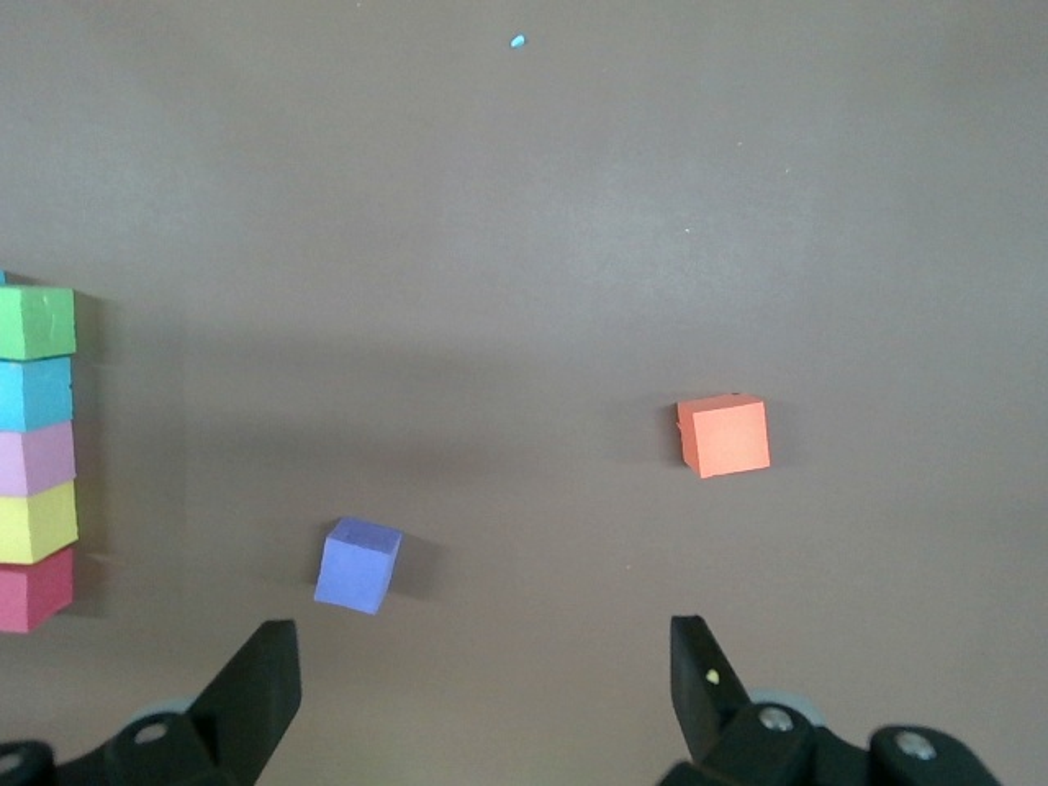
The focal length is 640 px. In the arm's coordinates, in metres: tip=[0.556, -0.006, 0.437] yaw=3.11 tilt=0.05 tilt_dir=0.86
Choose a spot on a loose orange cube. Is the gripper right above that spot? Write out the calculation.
Loose orange cube: at (726, 438)
Going straight down, the gripper lands at: (526, 387)
Gap right in the picture: about 0.172 m
Gap up in the picture: about -0.038 m
Picture right, in the arm's axes = (cos(yaw), sin(yaw)) = (cos(3.11), sin(3.11)) = (-1.000, 0.032)
Picture up, in the arm's axes = (-sin(yaw), cos(yaw)) = (-0.032, -1.000)
Move = gap right * picture right + gap up * picture up = 0.172 * (-1.000, 0.032) + (-0.038) * (-0.032, -1.000) = (-0.171, 0.044) m
Target = tip + move = (0.556, -0.006) + (-0.171, 0.044) = (0.385, 0.038) m
Length of the move = sqrt((-0.171)^2 + 0.044^2) = 0.177 m
Lined up (within 0.02 m)? 0.177 >= 0.02, so no
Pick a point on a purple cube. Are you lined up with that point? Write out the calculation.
Purple cube: at (359, 565)
Going straight down, the gripper lands at: (526, 387)
Gap right in the picture: about -0.150 m
Gap up in the picture: about -0.152 m
Picture right, in the arm's axes = (cos(yaw), sin(yaw)) = (cos(3.11), sin(3.11)) = (-1.000, 0.032)
Picture up, in the arm's axes = (-sin(yaw), cos(yaw)) = (-0.032, -1.000)
Move = gap right * picture right + gap up * picture up = -0.150 * (-1.000, 0.032) + (-0.152) * (-0.032, -1.000) = (0.155, 0.147) m
Target = tip + move = (0.556, -0.006) + (0.155, 0.147) = (0.711, 0.141) m
Length of the move = sqrt(0.155^2 + 0.147^2) = 0.214 m
Lined up (within 0.02 m)? 0.214 >= 0.02, so no
